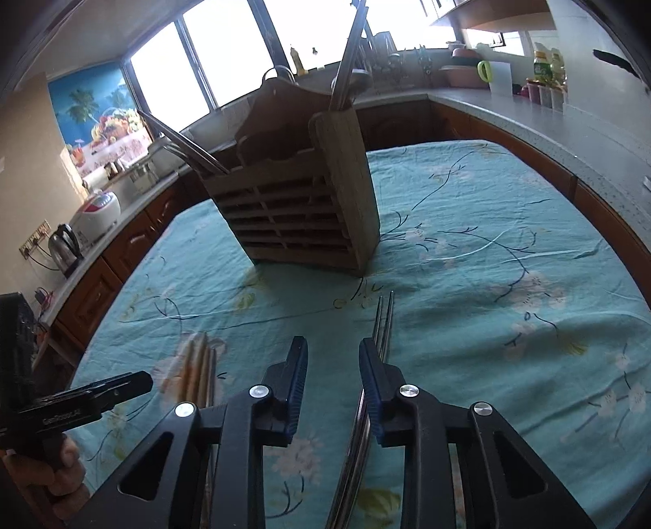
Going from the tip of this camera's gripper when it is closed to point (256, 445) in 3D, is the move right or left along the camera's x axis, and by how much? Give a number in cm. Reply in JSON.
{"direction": "left", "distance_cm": 2.3}

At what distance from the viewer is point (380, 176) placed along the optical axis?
1.161ft

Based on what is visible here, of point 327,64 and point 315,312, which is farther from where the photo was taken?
point 327,64

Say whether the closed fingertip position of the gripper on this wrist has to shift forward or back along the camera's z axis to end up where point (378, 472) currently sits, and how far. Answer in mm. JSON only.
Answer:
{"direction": "back", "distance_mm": 24}

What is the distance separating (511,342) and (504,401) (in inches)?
1.60

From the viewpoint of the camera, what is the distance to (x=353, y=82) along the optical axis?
0.156 m

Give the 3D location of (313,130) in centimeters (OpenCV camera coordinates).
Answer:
(-1.1, -9.4, 13.8)

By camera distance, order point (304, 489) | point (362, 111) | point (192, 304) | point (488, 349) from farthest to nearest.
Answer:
point (362, 111), point (192, 304), point (488, 349), point (304, 489)

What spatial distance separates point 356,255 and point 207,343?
160mm

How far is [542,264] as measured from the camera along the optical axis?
15.8 cm

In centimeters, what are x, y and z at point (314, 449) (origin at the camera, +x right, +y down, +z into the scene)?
(-1.0, 10.2, 12.5)

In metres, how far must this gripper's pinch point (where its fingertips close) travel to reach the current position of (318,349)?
0.052

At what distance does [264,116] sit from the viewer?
19.9cm

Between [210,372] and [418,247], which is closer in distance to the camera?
[210,372]

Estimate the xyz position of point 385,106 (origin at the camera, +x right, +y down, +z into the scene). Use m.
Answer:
(0.242, -0.767, 0.899)

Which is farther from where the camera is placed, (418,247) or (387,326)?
(418,247)

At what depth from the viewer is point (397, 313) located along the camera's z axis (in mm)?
178

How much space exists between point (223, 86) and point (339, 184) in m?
2.077

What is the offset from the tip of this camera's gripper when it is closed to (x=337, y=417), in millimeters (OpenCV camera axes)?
(3, 48, 8)

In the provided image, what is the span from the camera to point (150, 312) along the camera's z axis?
285 millimetres

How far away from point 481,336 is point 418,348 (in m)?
0.044

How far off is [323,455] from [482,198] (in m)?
0.298

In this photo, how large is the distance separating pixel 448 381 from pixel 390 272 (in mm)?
106

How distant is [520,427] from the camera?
0.092 meters

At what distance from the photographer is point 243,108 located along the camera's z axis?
4.485 ft

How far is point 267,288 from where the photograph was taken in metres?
0.244

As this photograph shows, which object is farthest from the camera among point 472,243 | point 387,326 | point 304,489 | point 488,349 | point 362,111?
point 362,111
